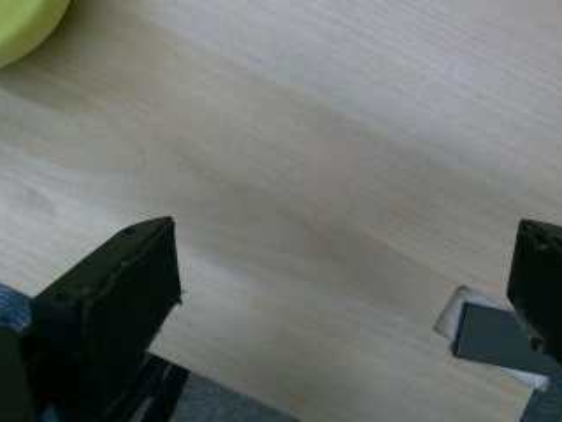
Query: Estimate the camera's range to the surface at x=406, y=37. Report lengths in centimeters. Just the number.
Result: 13.5
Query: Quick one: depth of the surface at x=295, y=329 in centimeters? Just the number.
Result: 14.0
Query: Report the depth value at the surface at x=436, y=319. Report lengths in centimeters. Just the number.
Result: 13.7
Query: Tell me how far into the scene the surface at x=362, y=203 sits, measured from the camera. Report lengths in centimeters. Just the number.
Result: 13.7
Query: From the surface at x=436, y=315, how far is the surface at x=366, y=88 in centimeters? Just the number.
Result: 8.7
